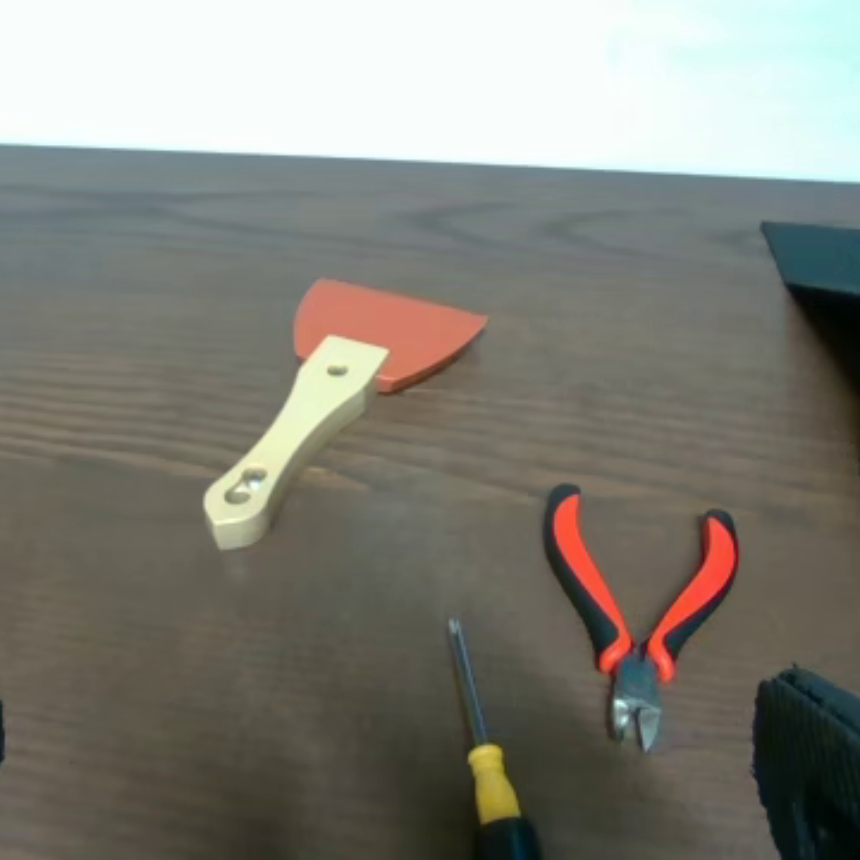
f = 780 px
(1) Which way must you shift to be aligned with the pliers: left or right?
(a) right
(b) left
Solution: a
(2) Is 520 millimeters more than the distance from the fingertips to the orange scraper?
(a) No
(b) Yes
Solution: b
(3) How far past the fingertips, in the pointing direction, is the pliers?
(a) 75 millimeters
(b) 123 millimeters
(c) 46 millimeters
Solution: b
